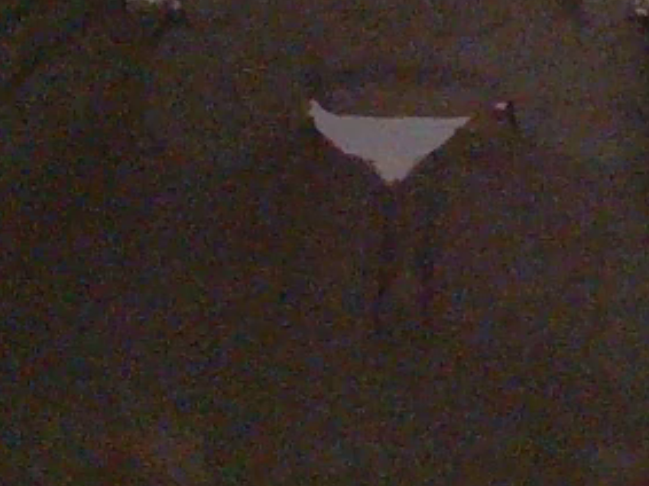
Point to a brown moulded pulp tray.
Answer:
(397, 273)

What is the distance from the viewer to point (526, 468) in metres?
0.08

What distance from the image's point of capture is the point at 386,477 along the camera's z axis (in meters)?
0.08

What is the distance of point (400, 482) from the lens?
8.1 centimetres

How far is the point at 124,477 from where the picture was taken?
0.09 meters
